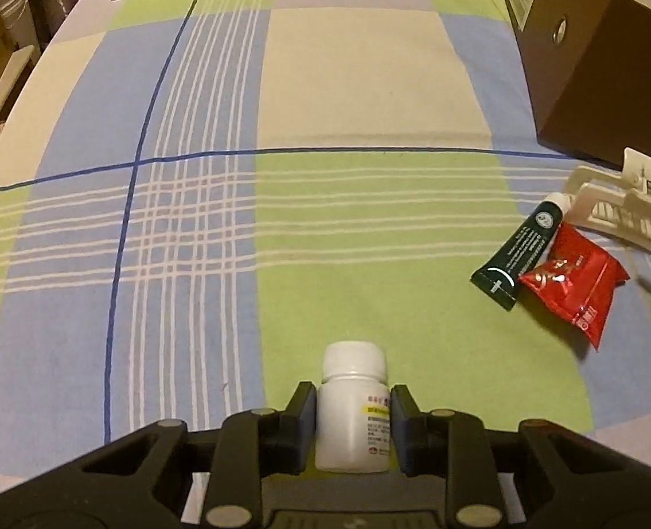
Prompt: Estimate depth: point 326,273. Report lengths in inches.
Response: 7.9 inches

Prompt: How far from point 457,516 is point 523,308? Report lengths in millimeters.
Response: 157 millimeters

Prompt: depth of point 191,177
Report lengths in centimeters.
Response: 22.6 centimeters

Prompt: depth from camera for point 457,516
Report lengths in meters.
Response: 0.057 meters

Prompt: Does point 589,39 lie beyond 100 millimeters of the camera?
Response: yes

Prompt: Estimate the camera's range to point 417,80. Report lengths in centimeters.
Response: 27.5 centimeters

